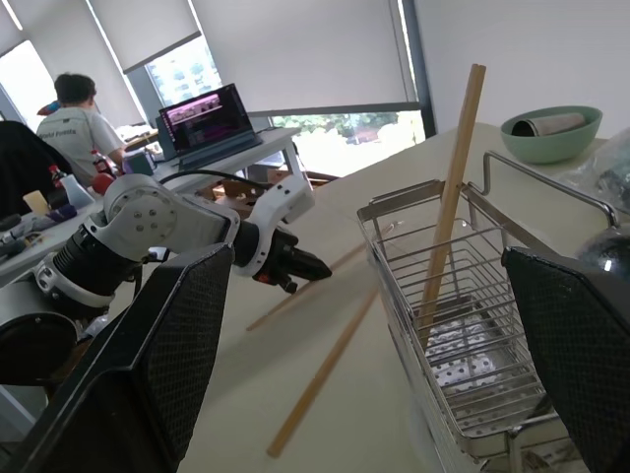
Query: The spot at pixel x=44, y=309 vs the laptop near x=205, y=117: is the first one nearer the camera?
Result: Yes.
